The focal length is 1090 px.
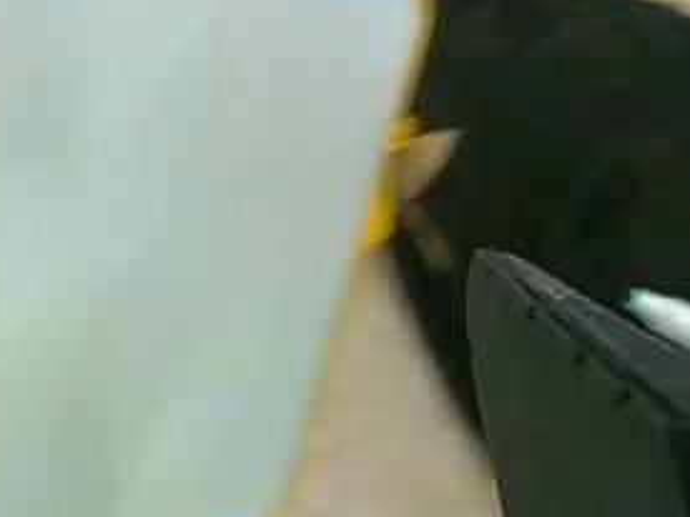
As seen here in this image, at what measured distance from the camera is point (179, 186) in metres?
0.40

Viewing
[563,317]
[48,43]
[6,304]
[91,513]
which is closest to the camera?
[563,317]

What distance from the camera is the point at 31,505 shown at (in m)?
0.41

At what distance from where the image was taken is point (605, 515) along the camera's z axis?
0.11 metres

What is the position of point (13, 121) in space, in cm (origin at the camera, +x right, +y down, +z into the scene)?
(-10.3, -4.2, 32.3)

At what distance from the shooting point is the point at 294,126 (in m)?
0.44

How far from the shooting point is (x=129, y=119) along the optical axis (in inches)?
14.33

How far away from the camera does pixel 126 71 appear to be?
1.159 ft

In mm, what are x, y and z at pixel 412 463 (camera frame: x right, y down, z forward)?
(38, 125, 706)

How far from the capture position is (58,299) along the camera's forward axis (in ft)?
1.23

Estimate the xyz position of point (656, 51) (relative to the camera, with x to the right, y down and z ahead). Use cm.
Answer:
(20.3, -13.9, 75.1)

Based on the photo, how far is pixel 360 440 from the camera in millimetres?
682

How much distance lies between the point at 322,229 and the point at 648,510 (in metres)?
0.39

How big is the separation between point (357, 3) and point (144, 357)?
16.6 centimetres

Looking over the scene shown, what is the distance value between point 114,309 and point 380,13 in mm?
167

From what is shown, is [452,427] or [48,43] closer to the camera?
[48,43]

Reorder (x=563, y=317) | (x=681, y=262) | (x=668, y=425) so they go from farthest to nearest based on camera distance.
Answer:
1. (x=681, y=262)
2. (x=563, y=317)
3. (x=668, y=425)

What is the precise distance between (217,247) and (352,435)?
0.902 ft

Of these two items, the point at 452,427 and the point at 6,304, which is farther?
the point at 452,427

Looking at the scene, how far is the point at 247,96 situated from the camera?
1.342 feet

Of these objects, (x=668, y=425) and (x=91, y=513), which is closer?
(x=668, y=425)

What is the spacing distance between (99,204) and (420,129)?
435 millimetres

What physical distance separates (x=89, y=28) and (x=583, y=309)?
0.24m
